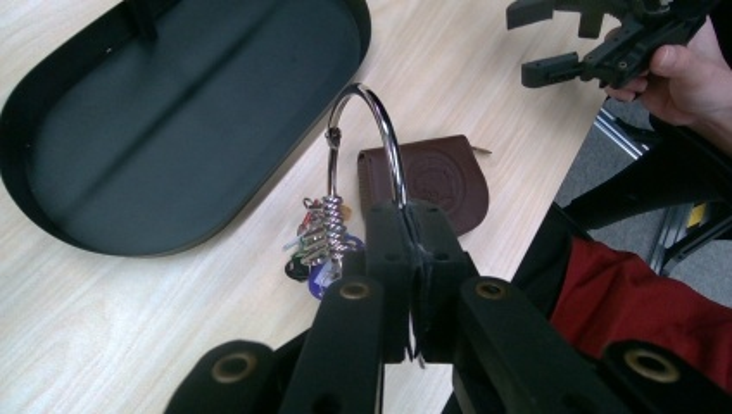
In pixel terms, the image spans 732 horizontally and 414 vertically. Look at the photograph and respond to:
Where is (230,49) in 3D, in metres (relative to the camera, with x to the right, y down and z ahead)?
(-0.111, -0.129, 0.304)

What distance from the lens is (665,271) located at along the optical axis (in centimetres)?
124.1

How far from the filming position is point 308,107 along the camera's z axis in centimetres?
31.5

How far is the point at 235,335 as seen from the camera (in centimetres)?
26.8

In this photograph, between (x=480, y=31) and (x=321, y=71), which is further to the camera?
(x=480, y=31)

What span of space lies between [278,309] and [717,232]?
1456 mm

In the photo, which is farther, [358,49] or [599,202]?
[599,202]

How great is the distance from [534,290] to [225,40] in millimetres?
381

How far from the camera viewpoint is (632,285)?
38.7cm

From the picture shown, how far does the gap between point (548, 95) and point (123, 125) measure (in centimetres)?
39.3

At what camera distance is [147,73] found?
282mm

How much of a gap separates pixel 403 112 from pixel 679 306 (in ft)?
1.193

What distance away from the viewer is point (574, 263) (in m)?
0.410

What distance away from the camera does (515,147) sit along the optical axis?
369 mm

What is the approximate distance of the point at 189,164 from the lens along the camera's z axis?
28.0 cm

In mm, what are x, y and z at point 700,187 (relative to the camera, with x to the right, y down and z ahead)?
(377, -23, 420)
